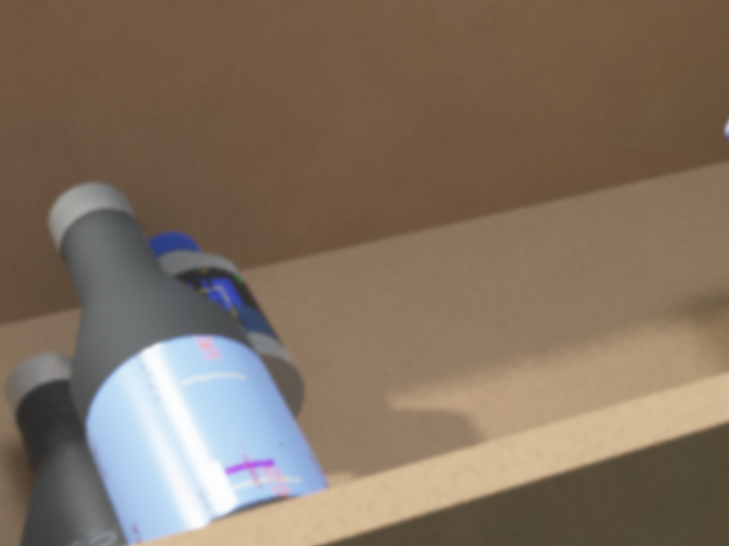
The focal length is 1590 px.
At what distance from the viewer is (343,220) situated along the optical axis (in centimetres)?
74.8

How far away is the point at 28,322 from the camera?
2.332 ft

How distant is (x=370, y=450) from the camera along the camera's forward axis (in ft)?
2.10

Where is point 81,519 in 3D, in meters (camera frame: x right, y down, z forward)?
(-0.090, 0.079, 0.526)

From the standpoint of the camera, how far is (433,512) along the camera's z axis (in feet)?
0.98

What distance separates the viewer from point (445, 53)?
718 mm

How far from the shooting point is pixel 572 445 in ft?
1.03

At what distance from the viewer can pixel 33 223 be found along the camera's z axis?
2.255 feet

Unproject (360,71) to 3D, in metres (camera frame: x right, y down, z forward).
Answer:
(-0.002, -0.089, 0.706)

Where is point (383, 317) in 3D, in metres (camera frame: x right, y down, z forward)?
(0.008, 0.020, 0.711)

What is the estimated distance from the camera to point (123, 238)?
573mm

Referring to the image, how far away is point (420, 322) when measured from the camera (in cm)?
70.8
